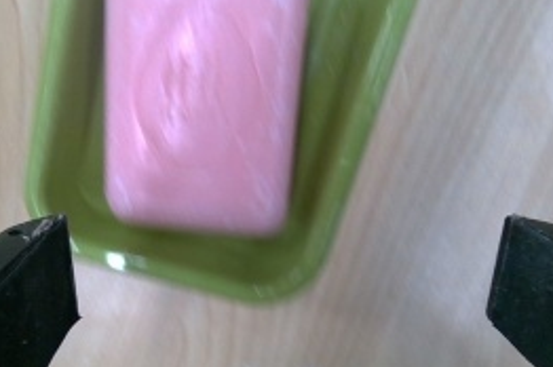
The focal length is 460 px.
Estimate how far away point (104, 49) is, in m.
0.14
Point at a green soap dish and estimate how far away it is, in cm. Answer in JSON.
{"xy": [248, 268], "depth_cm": 14.3}
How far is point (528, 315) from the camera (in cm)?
8.8
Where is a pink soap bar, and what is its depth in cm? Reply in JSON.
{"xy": [205, 30], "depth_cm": 11.5}
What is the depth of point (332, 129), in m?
0.15
